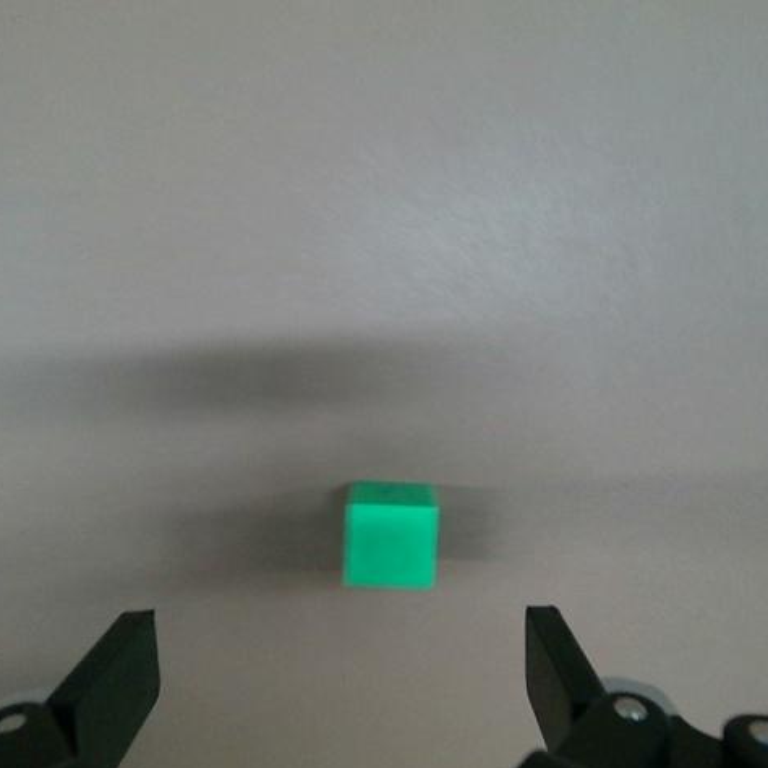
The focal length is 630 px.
> Ignore everything else; how wide is the green cube seen at (391, 517)?
3.6cm.
